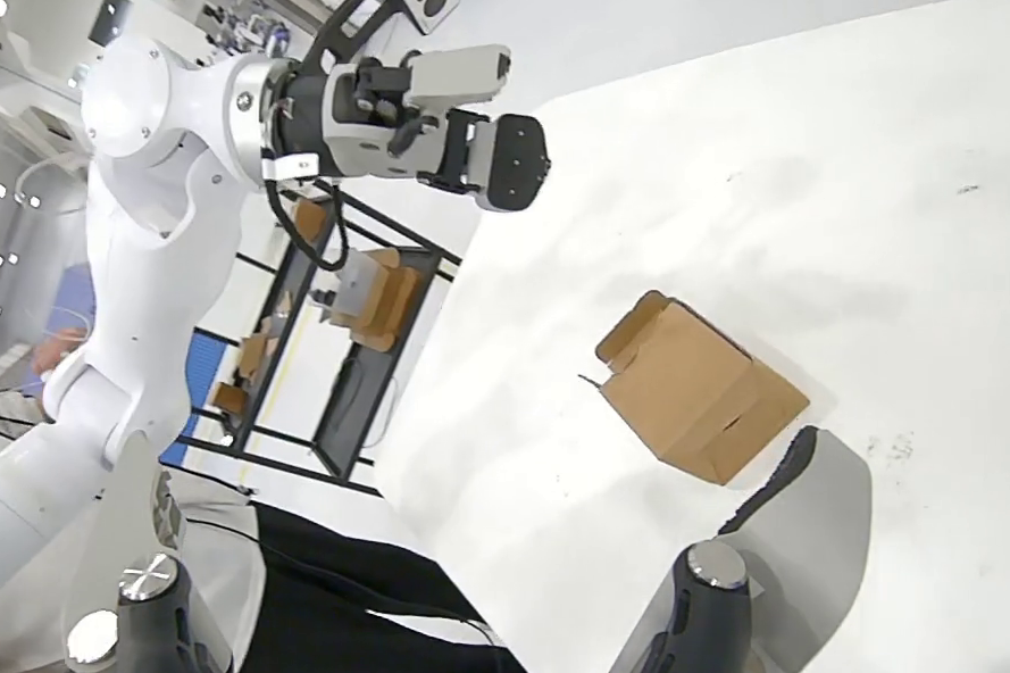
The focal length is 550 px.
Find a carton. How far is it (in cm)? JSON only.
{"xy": [698, 391], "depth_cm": 34.1}
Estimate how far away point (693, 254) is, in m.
0.476
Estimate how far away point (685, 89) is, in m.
0.545
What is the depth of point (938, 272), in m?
0.314
